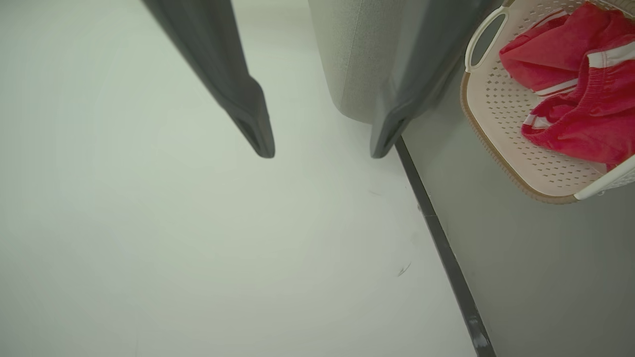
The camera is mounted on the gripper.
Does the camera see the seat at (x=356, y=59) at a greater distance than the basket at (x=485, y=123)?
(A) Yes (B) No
A
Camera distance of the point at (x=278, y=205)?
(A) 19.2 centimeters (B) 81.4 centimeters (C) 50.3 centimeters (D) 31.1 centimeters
B
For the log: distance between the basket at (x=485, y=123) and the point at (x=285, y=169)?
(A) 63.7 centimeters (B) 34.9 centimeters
A
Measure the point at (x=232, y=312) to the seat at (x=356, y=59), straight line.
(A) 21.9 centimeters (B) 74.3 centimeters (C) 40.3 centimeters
B
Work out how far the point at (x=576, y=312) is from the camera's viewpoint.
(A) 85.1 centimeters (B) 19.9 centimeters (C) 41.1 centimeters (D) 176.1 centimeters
C
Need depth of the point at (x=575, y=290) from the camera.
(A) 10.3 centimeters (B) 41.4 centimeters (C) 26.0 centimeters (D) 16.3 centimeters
B
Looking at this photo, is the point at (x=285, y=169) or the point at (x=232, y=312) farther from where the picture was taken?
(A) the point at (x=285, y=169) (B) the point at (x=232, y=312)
A
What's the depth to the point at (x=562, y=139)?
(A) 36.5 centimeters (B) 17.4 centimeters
A
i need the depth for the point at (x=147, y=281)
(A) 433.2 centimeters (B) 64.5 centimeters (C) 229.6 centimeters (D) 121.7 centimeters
B
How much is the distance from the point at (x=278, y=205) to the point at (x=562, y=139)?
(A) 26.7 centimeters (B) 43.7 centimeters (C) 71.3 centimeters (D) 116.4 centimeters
C
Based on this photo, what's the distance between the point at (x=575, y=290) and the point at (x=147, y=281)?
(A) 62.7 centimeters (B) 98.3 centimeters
B
